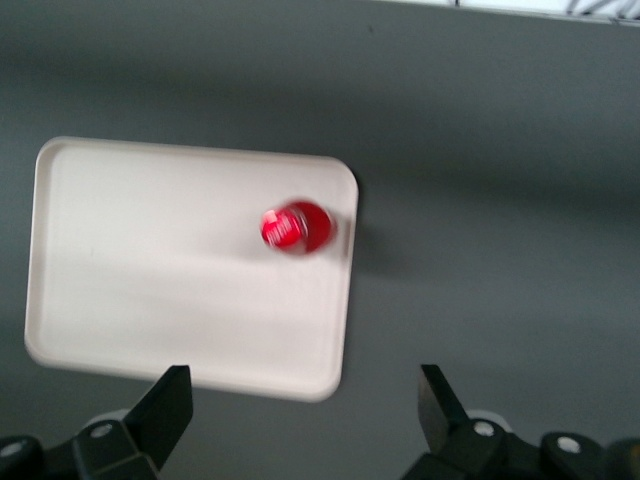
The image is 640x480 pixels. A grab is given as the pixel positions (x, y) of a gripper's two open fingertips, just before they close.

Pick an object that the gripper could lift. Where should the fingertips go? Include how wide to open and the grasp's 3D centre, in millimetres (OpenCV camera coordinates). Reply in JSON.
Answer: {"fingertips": [[257, 258], [324, 198]], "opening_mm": 83, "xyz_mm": [-31, -11, 353]}

